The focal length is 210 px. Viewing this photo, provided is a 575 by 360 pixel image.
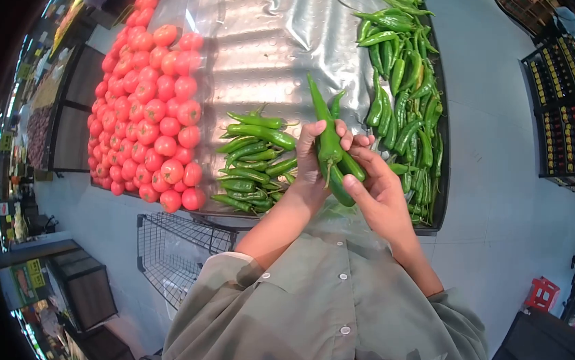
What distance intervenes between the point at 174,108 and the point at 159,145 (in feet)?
0.357

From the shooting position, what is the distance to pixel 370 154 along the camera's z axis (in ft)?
0.923

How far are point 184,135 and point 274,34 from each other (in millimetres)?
350

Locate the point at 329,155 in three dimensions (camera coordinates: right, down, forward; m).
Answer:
(0.054, -0.032, 0.268)

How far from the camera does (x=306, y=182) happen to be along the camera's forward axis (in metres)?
0.331

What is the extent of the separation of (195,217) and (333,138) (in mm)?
1400

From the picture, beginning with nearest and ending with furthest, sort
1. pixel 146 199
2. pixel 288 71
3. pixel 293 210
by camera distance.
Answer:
pixel 293 210, pixel 288 71, pixel 146 199

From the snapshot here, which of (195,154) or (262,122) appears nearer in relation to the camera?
(262,122)

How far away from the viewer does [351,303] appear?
0.223 meters

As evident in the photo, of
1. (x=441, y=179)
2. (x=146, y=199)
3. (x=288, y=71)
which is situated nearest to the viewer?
(x=288, y=71)

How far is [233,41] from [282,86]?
0.617 feet

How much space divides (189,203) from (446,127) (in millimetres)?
820

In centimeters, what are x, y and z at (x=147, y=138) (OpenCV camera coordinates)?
(-41.4, -12.4, 51.1)

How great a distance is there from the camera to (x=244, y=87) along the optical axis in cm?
50.3

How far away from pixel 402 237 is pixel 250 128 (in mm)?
392

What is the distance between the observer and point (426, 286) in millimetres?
274

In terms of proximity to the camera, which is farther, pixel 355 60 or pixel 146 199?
pixel 146 199

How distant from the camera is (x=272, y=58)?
452mm

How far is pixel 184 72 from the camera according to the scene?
0.431 meters

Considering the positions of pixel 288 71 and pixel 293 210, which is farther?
pixel 288 71

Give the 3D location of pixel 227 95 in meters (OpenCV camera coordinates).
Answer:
(-0.164, -0.227, 0.520)

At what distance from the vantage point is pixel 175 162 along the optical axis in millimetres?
538

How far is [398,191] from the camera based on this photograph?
26.0 centimetres
